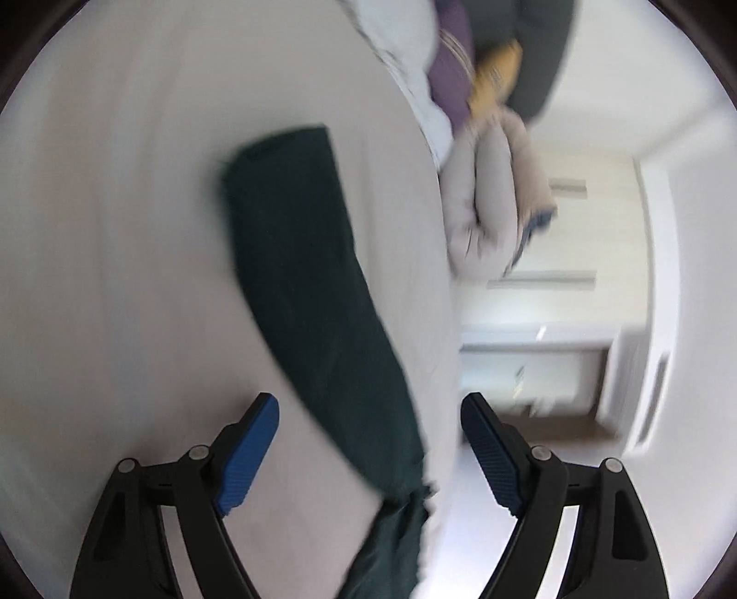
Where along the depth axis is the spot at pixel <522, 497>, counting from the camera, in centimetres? approx. 5.4 centimetres
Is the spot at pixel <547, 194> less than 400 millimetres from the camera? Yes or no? no
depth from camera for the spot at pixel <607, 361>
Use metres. approx. 2.370 metres
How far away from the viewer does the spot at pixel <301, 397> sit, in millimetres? approx. 175 millimetres
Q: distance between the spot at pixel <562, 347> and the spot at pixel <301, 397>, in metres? approx. 3.222 metres
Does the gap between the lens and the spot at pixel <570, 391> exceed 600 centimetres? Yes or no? no
